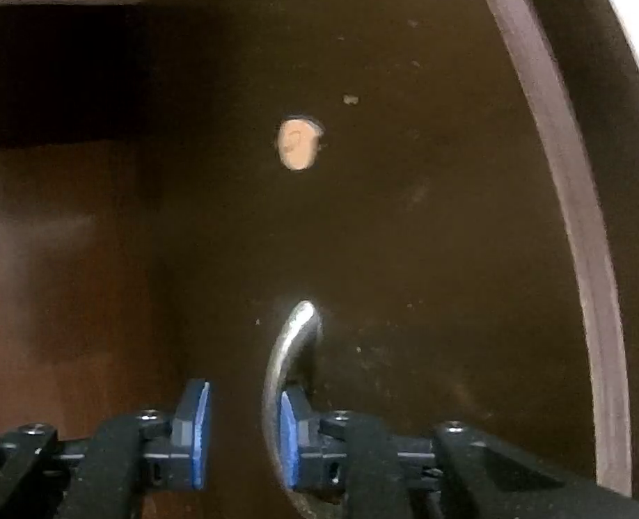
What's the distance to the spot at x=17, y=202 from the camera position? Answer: 40.6 centimetres
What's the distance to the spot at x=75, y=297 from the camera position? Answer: 42.8 centimetres
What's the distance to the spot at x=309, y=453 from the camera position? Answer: 9.4 centimetres
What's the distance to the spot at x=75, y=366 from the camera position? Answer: 42.0 centimetres
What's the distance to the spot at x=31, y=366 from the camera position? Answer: 39.5 centimetres
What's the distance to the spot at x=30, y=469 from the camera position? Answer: 7.0 centimetres
